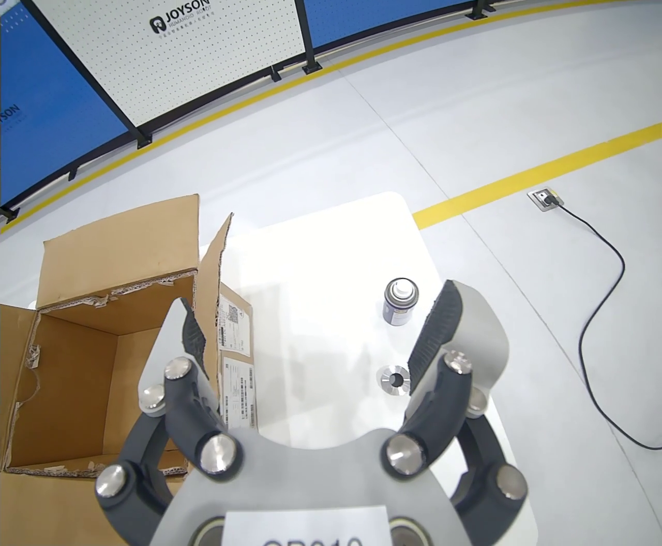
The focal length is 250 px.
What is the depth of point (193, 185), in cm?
158.9
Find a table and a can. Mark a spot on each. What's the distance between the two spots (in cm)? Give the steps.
Table: pixel (331, 243), depth ≈ 48.5 cm
Can: pixel (400, 302), depth ≈ 32.4 cm
Gap in the image plane ≈ 12.9 cm
Depth gap = 48.5 - 32.4 = 16.1 cm
Distance = √(gap in the image plane² + depth gap²) = √(12.9² + 16.1²) = 20.6 cm
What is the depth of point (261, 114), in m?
1.773
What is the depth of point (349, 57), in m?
1.872
